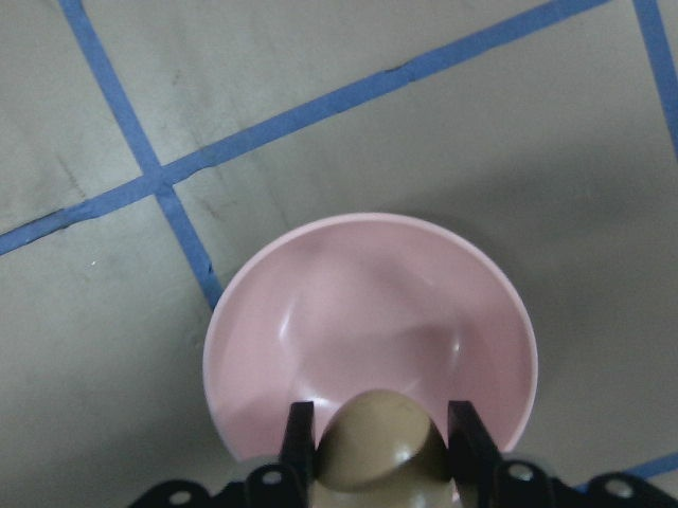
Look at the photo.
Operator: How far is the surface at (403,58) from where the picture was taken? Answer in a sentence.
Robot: Its depth is about 8.9 in.
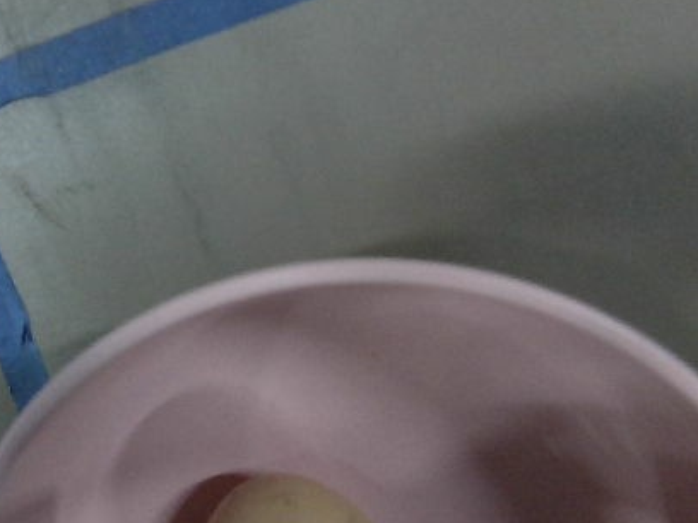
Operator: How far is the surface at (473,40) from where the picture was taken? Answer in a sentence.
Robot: Its depth is about 6.0 in.
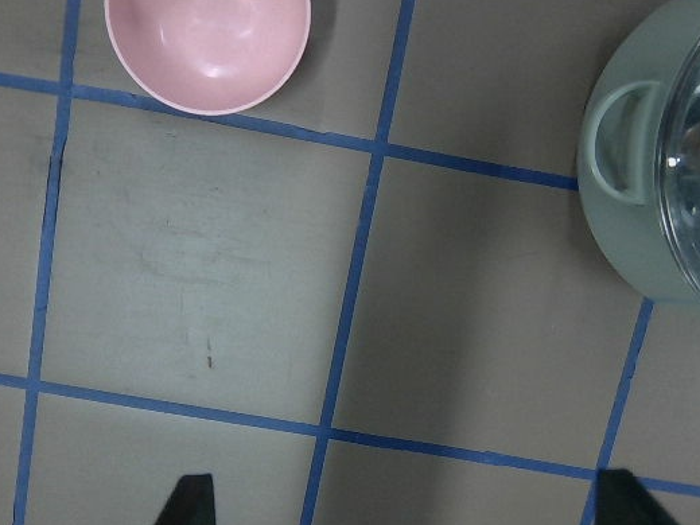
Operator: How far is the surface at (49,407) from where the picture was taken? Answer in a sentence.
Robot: Its depth is about 20.0 in.
